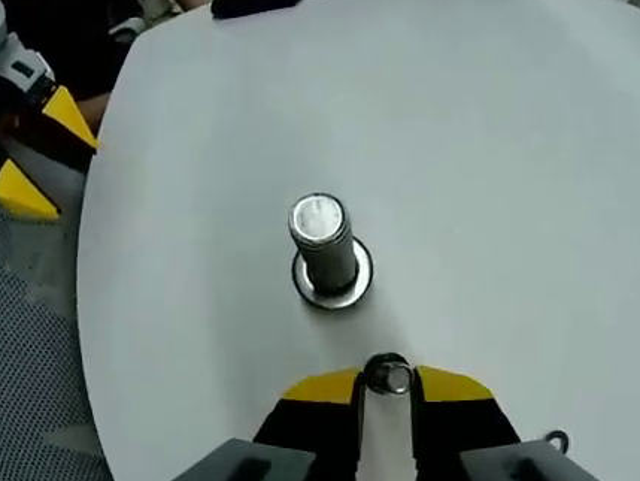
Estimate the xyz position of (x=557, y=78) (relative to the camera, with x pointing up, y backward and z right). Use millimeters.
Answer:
(152, -200, 212)

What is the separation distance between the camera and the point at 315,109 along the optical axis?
20.4cm

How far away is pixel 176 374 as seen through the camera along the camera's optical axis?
0.484ft

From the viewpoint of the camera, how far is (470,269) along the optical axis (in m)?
0.148

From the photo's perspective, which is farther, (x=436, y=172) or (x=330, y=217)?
(x=436, y=172)

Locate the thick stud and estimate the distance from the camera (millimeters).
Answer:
[325, 248], 97 millimeters

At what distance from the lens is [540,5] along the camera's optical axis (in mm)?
267

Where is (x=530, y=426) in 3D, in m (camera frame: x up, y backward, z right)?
(-0.096, -0.110, 0.099)

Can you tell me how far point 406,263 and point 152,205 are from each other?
166mm

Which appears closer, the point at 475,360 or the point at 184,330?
the point at 475,360

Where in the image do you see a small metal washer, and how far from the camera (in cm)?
[387, 375], 12.1 cm

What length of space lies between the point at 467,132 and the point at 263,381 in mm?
193

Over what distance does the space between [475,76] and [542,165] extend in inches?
3.71

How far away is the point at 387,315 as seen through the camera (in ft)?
0.477

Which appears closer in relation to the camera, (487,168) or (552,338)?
(552,338)

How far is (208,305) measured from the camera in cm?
16.0

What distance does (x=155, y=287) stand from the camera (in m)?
0.168

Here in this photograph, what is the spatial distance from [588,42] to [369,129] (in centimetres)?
35.3

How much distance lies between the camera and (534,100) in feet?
0.622

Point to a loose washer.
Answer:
(557, 441)
